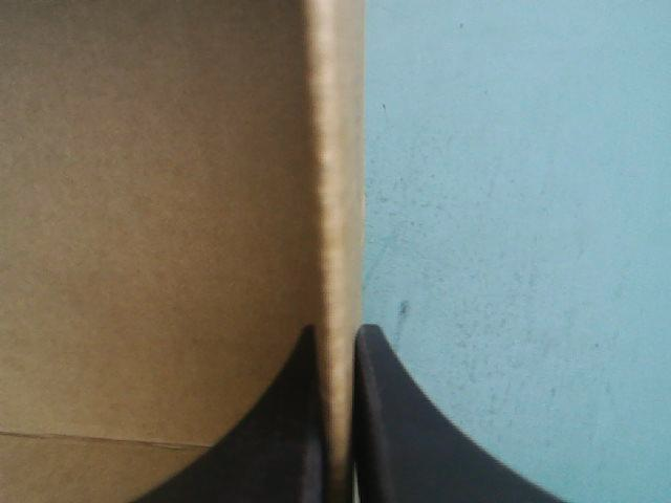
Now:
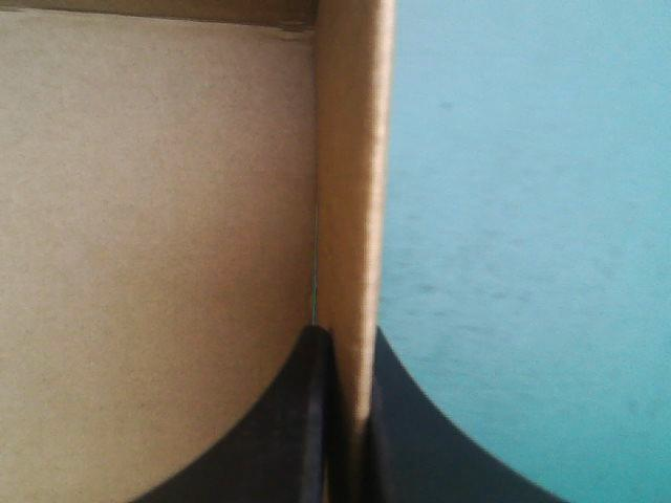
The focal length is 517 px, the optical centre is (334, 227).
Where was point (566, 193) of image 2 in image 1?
[471, 152]
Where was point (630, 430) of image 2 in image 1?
[523, 293]
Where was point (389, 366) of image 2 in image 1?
on the gripper
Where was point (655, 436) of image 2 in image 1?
[541, 299]
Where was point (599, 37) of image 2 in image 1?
[484, 74]
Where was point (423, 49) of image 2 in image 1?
[388, 80]
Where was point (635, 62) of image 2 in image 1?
[506, 86]
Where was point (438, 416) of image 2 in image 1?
on the gripper
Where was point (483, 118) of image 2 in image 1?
[422, 113]
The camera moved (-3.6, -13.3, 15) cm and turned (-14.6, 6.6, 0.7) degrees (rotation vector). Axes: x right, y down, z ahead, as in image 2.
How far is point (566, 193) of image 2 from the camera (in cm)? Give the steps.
Match in image 1: (471, 152)
Lens distortion: small
With the camera's turn undone = (471, 152) rotated by (14.6, -6.6, -0.7) degrees = (414, 11)
Shift in y = 11 − 193 = -182 px
Pixels from centre = 11 − 227 = -216 px
Depth = (focal length × move down − pixels from centre × move ahead) ÷ shift = (517 × (-13.3) − (-216) × 15) ÷ (-182) = (-6876.1 − (-3240)) ÷ (-182) = -3636.1 ÷ (-182) = 20.0 cm
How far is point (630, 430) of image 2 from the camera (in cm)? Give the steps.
Match in image 1: (523, 293)
Lens distortion: small
With the camera's turn undone = (523, 293) rotated by (14.6, -6.6, -0.7) degrees = (458, 159)
Shift in y = 159 − 430 = -271 px
Pixels from centre = 159 − 227 = -68 px
Depth = (focal length × move down − pixels from centre × move ahead) ÷ shift = (517 × (-13.3) − (-68) × 15) ÷ (-271) = (-6876.1 − (-1020)) ÷ (-271) = -5856.1 ÷ (-271) = 21.6 cm
